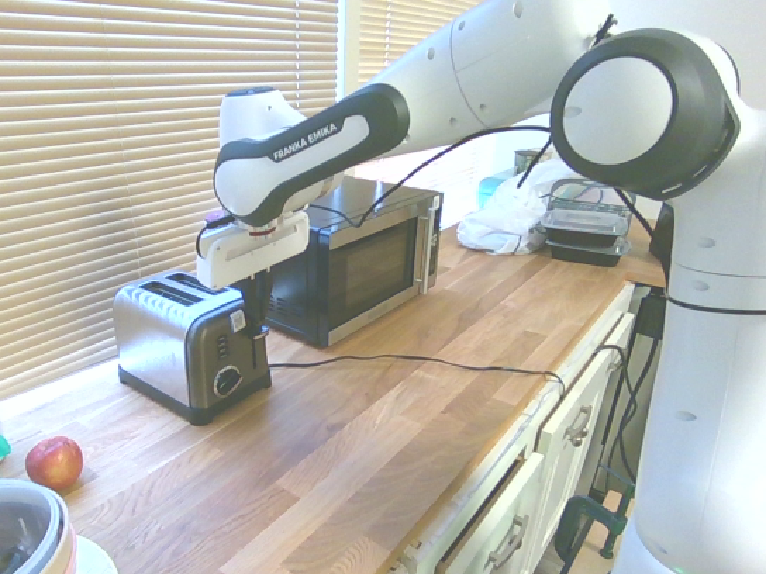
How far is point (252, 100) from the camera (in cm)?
70.1
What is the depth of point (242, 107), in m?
0.704
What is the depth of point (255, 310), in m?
0.897
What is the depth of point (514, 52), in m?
0.468
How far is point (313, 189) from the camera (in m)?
0.689
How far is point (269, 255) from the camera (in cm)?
85.7
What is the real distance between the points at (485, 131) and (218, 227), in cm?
38.3
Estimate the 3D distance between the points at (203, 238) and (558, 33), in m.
0.481
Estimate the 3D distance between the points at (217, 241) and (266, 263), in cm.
10.9
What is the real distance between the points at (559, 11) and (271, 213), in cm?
33.4
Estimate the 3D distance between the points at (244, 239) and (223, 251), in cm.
3.9
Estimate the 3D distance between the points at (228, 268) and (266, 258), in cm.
7.3
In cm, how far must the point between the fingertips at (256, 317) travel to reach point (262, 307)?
2.0
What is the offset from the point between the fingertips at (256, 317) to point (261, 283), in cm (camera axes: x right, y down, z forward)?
1.0, -5.2, -3.1
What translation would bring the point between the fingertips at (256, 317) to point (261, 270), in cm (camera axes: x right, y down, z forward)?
1.1, -7.0, -4.4
